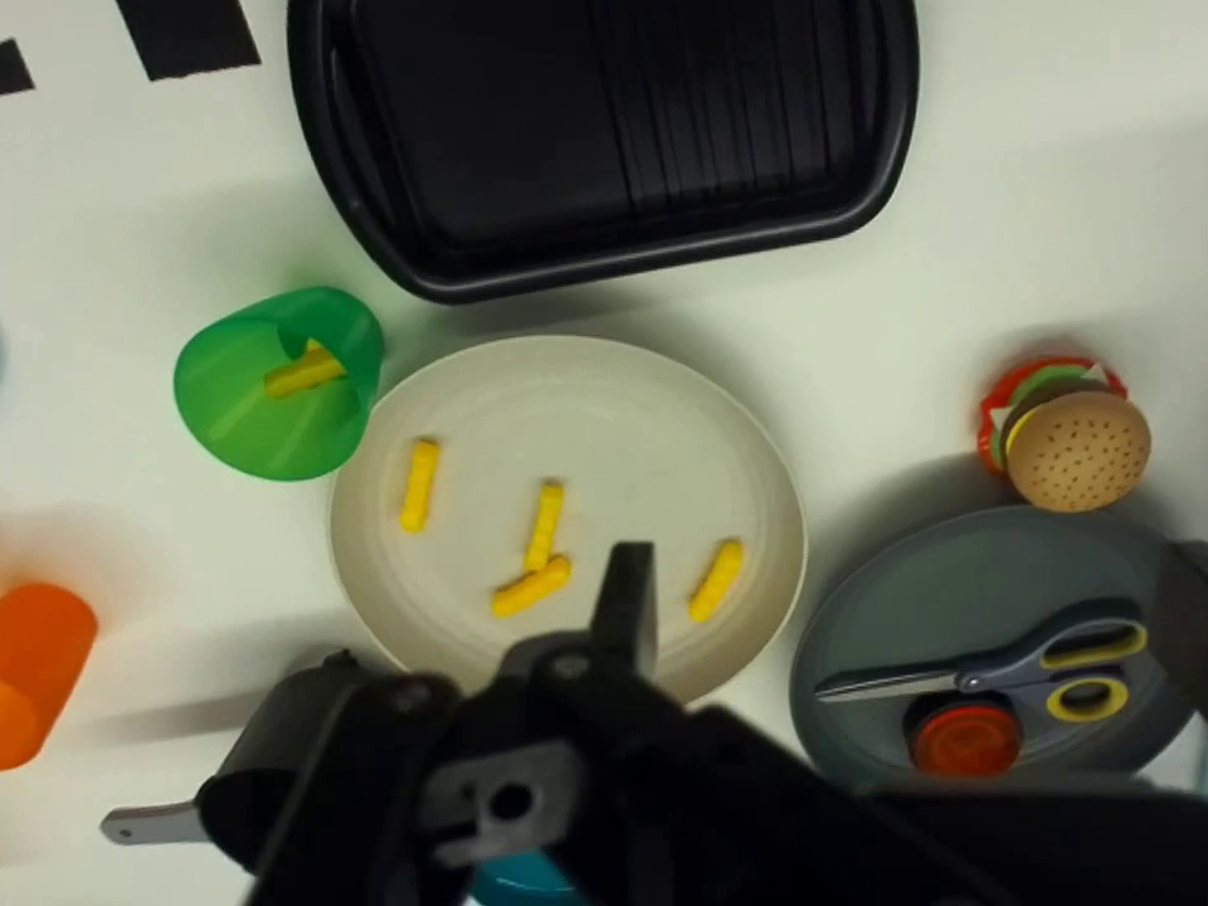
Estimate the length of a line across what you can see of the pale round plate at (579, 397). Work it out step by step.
True size: about 24.3 cm
Opposite edges: (331, 502), (804, 527)
Size in the image = sqrt((804 - 331)^2 + (527 - 502)^2) = 474 px
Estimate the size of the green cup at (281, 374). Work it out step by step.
True size: about 7.8 cm
Opposite edges: (255, 304), (320, 476)
Size in the image = sqrt((320 - 255)^2 + (476 - 304)^2) = 184 px
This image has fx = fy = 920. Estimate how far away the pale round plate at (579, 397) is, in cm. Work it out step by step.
Depth = focal length * true size / size in the image = 920 * 24.3 / 474 = 47.2 cm
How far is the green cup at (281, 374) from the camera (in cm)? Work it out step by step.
Depth = focal length * true size / size in the image = 920 * 7.8 / 184 = 39.0 cm
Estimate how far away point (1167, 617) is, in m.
0.156
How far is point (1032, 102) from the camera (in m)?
0.413
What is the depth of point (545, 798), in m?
0.115
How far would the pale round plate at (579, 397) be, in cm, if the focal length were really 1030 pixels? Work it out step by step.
Depth = focal length * true size / size in the image = 1030 * 24.3 / 474 = 52.8 cm
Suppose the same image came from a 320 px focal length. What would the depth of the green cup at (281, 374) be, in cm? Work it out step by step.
Depth = focal length * true size / size in the image = 320 * 7.8 / 184 = 13.6 cm
